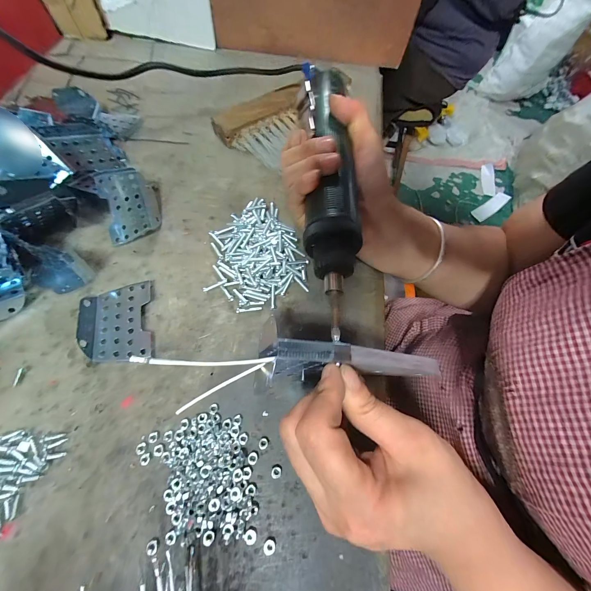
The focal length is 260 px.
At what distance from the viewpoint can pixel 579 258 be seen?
0.187 meters

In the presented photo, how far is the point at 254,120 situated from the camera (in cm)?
31.5

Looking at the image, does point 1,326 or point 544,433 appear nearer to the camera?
point 544,433

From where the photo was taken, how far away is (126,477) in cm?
18.5

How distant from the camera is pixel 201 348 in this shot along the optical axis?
8.84 inches

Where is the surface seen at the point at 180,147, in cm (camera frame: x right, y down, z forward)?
(-13.9, -18.0, 32.2)

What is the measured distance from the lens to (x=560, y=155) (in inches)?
44.70

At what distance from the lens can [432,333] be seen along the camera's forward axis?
14.80 inches

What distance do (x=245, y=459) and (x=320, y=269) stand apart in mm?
146

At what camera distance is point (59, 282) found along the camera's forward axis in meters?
0.242

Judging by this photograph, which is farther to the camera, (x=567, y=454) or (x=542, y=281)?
(x=542, y=281)

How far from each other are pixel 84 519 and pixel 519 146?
7.553 ft

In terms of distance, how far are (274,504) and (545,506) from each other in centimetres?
17.5

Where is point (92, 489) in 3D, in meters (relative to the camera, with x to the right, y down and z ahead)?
(-0.139, 0.133, 0.182)

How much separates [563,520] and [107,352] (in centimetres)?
33.0

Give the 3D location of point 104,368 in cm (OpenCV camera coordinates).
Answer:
(-15.4, 5.9, 21.4)

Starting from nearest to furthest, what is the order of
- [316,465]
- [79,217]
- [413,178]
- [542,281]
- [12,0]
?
[316,465], [542,281], [79,217], [12,0], [413,178]

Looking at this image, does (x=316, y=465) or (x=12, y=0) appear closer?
(x=316, y=465)

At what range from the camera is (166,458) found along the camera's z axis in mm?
188

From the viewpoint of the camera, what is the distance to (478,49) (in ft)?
2.429

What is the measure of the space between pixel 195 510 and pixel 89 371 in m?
0.133

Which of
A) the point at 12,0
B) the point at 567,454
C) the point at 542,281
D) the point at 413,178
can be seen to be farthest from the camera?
the point at 413,178

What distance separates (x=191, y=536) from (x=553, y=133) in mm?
1822
